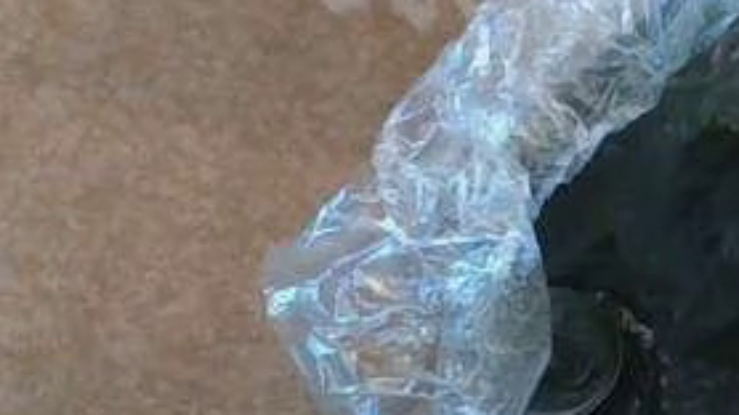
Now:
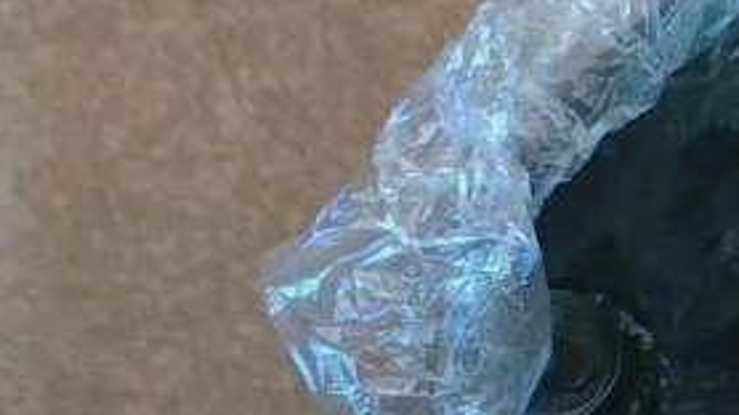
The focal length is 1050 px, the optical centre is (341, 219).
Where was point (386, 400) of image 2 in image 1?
moved
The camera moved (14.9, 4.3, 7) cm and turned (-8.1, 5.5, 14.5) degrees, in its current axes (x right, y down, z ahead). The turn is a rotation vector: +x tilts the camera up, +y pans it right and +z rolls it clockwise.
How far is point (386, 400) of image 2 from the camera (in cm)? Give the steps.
Same point in image 1: it moved, so can't triangulate
Estimated depth ≈ 17.3 cm
